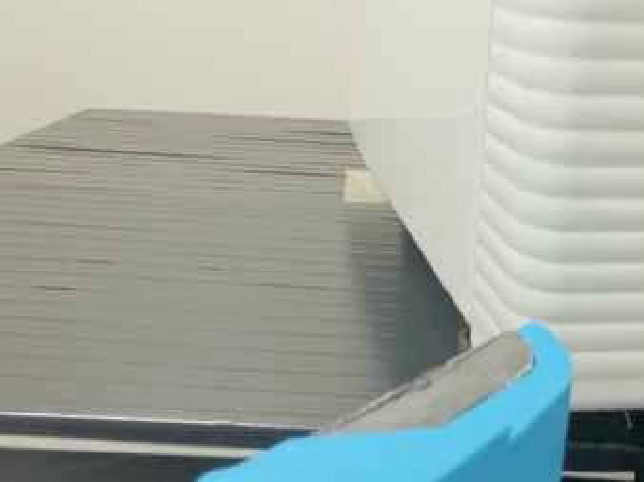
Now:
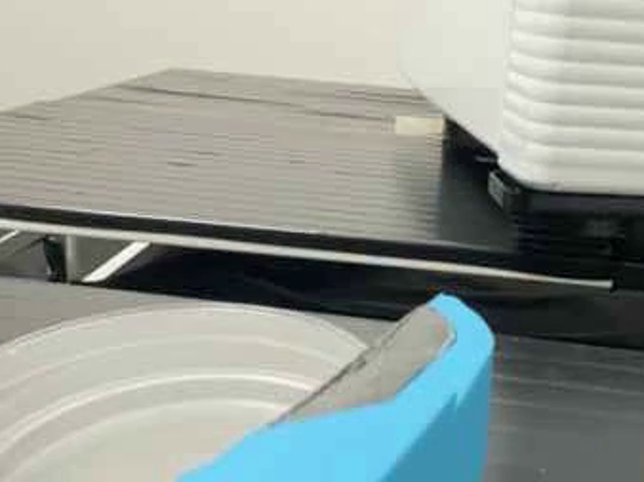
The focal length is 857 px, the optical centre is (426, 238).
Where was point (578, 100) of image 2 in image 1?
[595, 293]
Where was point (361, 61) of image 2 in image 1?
[297, 93]
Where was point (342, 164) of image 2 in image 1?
[270, 265]
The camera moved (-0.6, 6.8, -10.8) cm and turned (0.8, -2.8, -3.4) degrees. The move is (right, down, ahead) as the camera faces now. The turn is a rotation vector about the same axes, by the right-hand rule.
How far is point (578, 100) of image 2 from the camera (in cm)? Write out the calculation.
Match in image 1: (595, 293)
Lens distortion: small
With the camera's turn undone = (595, 293) rotated by (-0.8, 2.8, 3.4) degrees = (635, 317)
Disparity in y = 317 - 100 = 217 px
Pixels from centre = 317 - 238 = 79 px
Depth = (focal length * move down - pixels from centre * move ahead) / disparity = (857 * 6.8 - 79 * (-10.8)) / 217 = (5827.6 - (-853.2)) / 217 = 6680.8 / 217 = 30.8 cm
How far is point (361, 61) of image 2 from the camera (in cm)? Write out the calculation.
Match in image 1: (297, 93)
Lens distortion: small
With the camera's turn undone = (297, 93) rotated by (-0.8, 2.8, 3.4) degrees = (348, 100)
Disparity in y = 100 - 61 = 39 px
Pixels from centre = 100 - 238 = -138 px
Depth = (focal length * move down - pixels from centre * move ahead) / disparity = (857 * 6.8 - (-138) * (-10.8)) / 39 = (5827.6 - 1490.4) / 39 = 4337.2 / 39 = 111.2 cm
